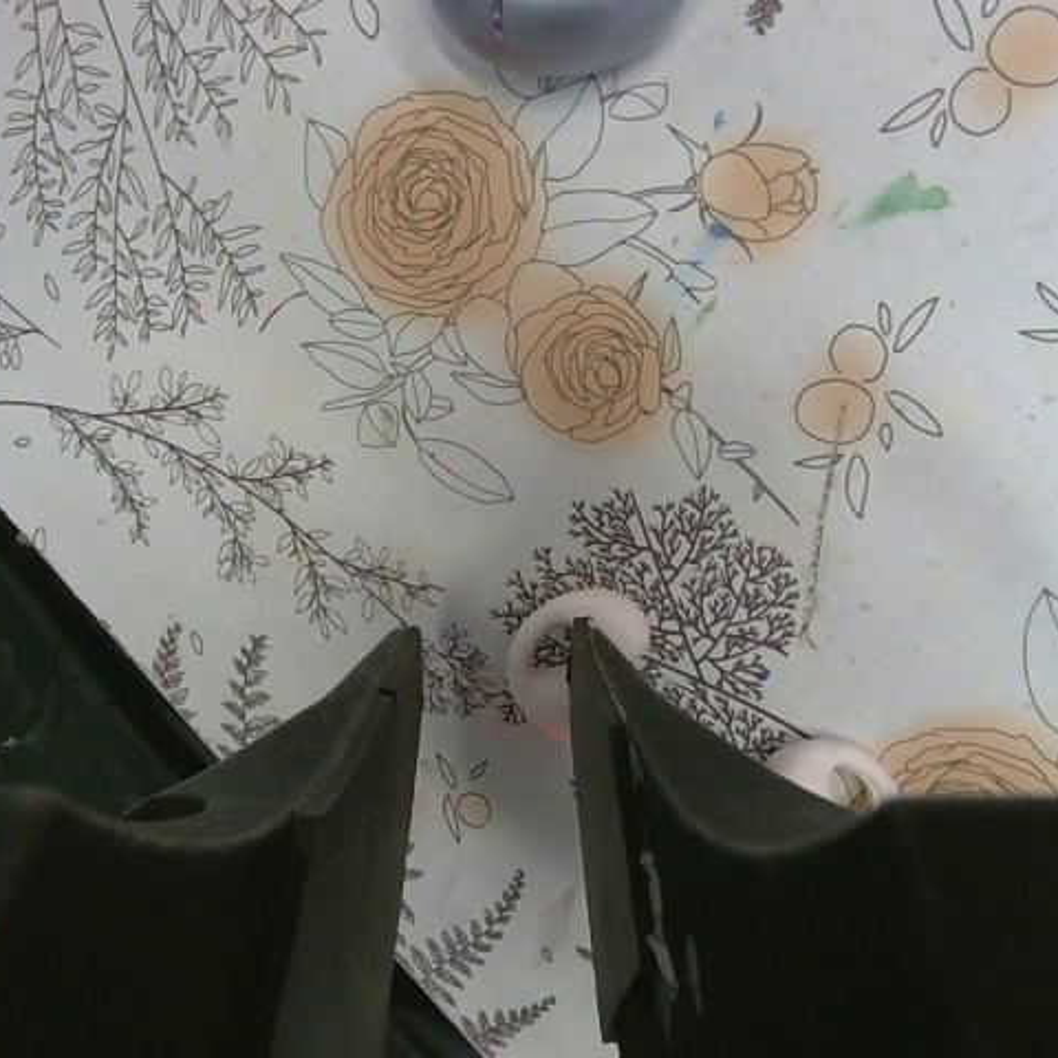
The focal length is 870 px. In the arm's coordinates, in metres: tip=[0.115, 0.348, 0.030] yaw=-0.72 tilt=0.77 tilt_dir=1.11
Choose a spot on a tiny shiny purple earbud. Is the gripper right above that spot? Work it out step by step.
Tiny shiny purple earbud: pixel (554, 38)
Where the gripper would land: (517, 629)
Gap right in the image: about 0.011 m
Gap up in the image: about 0.096 m
Image right, in the arm's axes = (cos(yaw), sin(yaw)) = (cos(-0.72), sin(-0.72)) = (0.752, -0.659)
Image up, in the arm's axes = (-sin(yaw), cos(yaw)) = (0.659, 0.752)
Move = gap right * image right + gap up * image up = 0.011 * (0.752, -0.659) + 0.096 * (0.659, 0.752) = (0.072, 0.065) m
Target = tip + move = (0.115, 0.348) + (0.072, 0.065) = (0.187, 0.413) m
Distance to move = sqrt(0.072^2 + 0.065^2) = 0.097 m
Lined up (within 0.02 m)? 0.097 >= 0.02, so no
